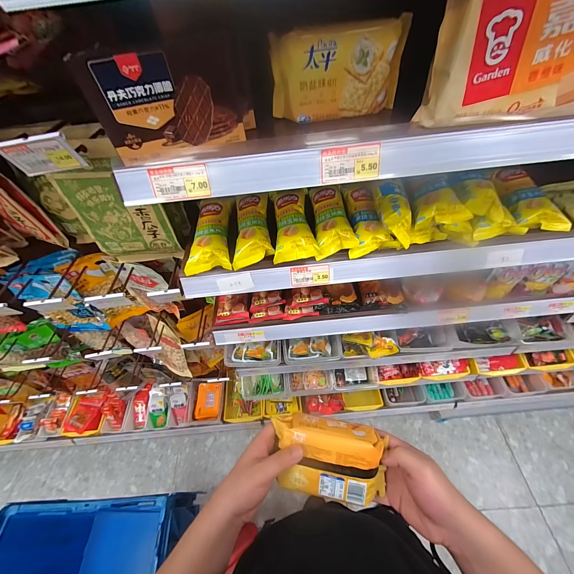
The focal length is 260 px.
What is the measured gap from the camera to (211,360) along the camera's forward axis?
39.50 inches

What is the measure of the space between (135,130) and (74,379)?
152.1cm

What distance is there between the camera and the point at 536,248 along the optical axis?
0.464 metres

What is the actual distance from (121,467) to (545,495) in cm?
196.9

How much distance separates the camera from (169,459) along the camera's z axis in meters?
1.321

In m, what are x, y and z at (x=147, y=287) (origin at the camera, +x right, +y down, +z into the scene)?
(-0.379, 0.001, 0.715)

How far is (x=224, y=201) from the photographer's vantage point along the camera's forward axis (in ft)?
1.767

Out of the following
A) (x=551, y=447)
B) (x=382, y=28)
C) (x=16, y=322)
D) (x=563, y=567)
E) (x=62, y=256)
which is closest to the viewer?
(x=382, y=28)

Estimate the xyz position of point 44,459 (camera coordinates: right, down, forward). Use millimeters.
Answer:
(-1257, 894, 1367)

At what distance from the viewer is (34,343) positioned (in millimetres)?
876

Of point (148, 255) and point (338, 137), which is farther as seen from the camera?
point (148, 255)

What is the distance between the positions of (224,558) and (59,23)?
64.4cm

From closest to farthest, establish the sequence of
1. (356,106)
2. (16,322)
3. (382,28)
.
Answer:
(382,28) < (356,106) < (16,322)

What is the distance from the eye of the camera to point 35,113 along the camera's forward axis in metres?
0.463

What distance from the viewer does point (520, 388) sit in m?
1.202

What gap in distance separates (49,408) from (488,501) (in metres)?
2.044

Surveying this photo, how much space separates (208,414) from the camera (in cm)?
118.3

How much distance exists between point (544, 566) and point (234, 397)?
1.427 meters

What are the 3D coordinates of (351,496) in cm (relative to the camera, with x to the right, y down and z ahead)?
(8.2, 26.4, 33.2)

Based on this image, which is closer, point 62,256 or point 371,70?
point 371,70

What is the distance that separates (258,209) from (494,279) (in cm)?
53.3

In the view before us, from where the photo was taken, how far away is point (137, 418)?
1.223 meters

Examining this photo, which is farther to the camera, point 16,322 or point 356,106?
point 16,322
